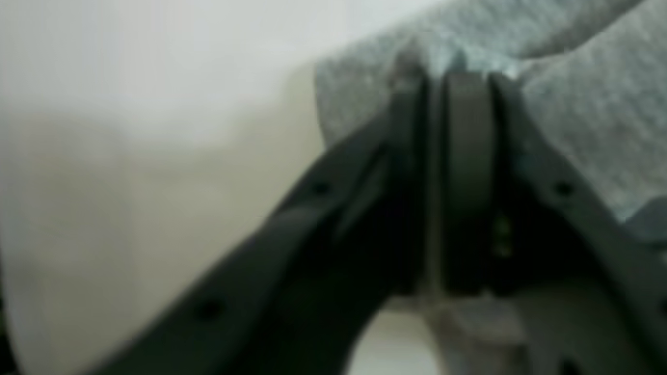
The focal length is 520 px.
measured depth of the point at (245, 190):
0.218 m
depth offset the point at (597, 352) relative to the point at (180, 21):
-0.161 m
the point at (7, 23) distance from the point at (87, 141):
0.081 m
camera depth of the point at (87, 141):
0.276 m
